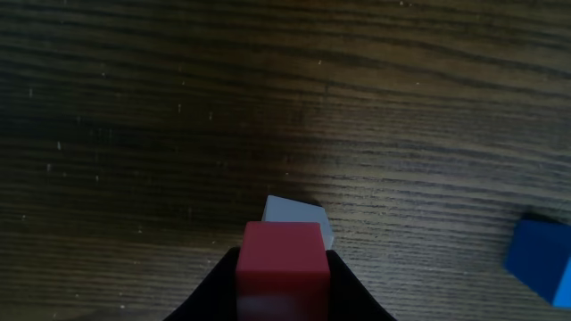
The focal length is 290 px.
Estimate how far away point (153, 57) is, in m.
0.115
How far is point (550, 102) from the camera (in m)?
0.122
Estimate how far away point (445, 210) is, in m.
0.132
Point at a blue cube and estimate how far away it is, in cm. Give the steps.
Pixel: (543, 259)
Opposite edges: (537, 218), (537, 293)
Apparent span = 293 - 218 = 75 px
Actual span: about 3.3 cm
Distance = focal length * actual span / apparent span = 290 * 3.3 / 75 = 12.8 cm
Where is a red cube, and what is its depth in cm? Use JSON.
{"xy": [283, 262], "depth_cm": 8.1}
